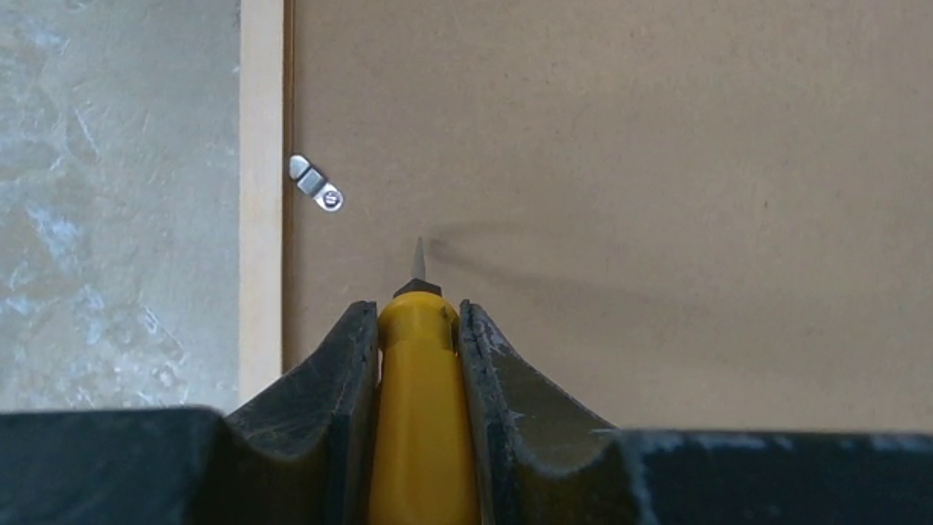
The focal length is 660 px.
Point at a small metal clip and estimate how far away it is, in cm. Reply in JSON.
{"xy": [311, 183], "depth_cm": 22.4}
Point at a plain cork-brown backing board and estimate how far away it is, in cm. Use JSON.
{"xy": [680, 49], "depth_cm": 20.3}
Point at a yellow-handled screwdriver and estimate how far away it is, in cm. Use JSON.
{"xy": [424, 508], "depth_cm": 8.7}
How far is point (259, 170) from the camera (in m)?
0.231
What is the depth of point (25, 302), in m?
0.244
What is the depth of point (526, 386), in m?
0.095
